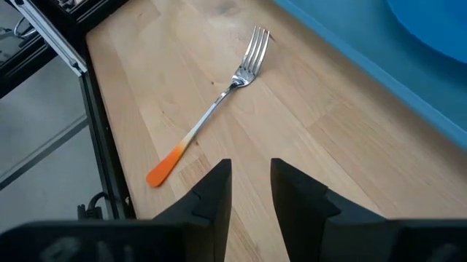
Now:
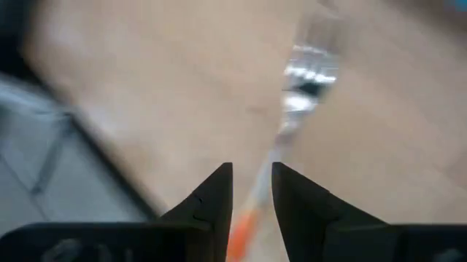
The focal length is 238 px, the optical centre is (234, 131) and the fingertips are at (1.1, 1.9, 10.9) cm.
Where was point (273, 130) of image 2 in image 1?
[219, 93]
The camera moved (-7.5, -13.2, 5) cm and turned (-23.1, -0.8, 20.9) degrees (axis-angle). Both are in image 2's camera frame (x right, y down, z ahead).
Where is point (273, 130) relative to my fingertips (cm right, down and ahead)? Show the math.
In image 1: (219, 93)
Lens distortion: small
Without the rotation = (219, 93) rotated by (23.1, 0.8, -20.9) degrees = (186, -7)
Parallax in y = -7 - 130 = -137 px
Pixels from centre = -7 - 131 = -138 px
Depth = (focal length · move down - pixels from centre · move ahead) / parallax = (238 · (-13.2) - (-138) · 5) / (-137) = (-3141.6 - (-690)) / (-137) = -2451.6 / (-137) = 17.9 cm
Right of the camera = (x - centre x) · depth / focal length = (273 - 234) · 17.9 / 238 = 2.9 cm
Down from the camera = (y - centre y) · depth / focal length = (130 - 131) · 17.9 / 238 = -0.1 cm
From the fingertips = (right, down, depth) - fingertips = (2.9, -0.1, 17.9) - (1.1, 1.9, 10.9) = (1.8, -2.0, 7.0) cm
Would the fingertips close on that exact spot? no
